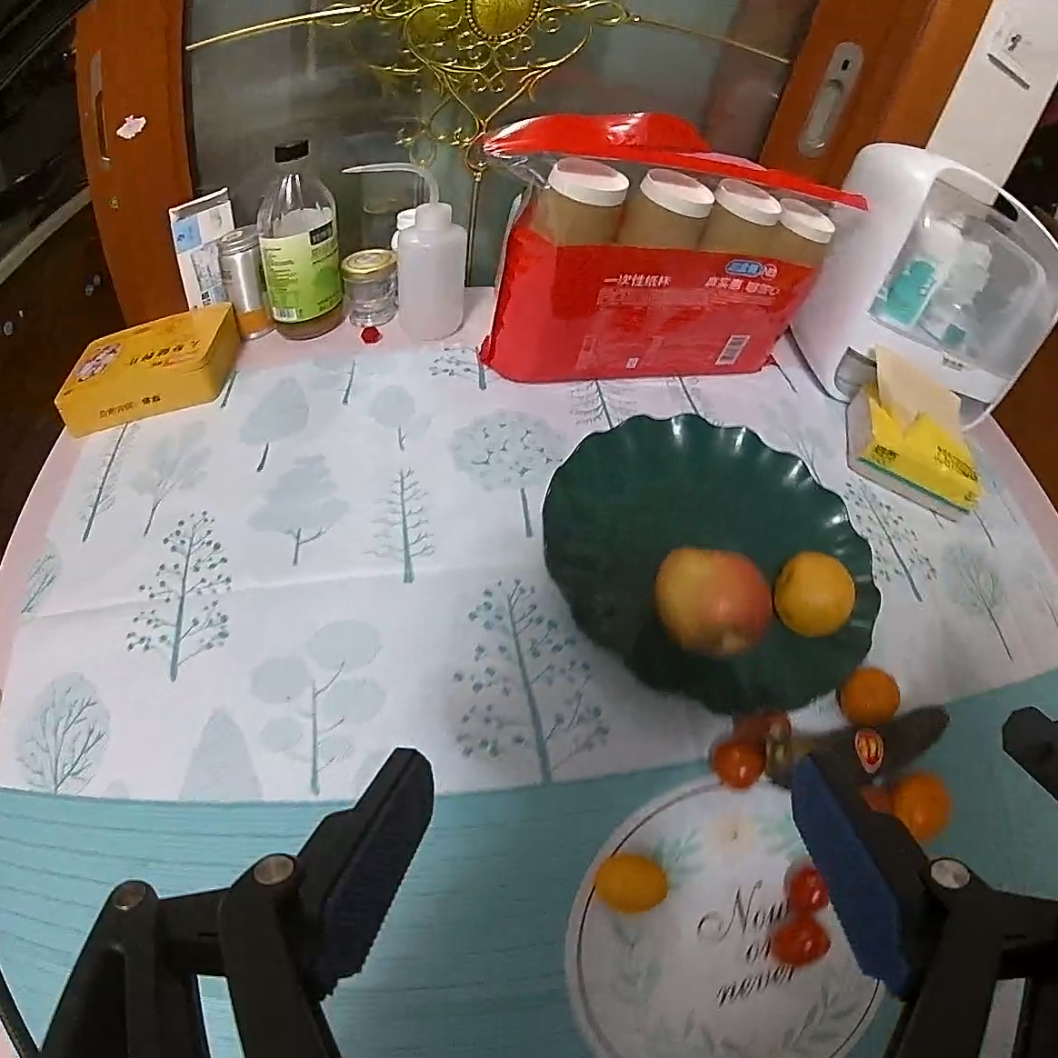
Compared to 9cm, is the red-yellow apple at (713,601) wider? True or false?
false
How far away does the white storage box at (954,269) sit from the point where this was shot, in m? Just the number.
0.432
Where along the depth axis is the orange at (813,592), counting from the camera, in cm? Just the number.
33.1
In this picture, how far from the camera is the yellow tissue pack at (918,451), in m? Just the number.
0.433
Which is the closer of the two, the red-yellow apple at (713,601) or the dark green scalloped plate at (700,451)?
red-yellow apple
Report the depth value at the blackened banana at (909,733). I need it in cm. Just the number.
30.5
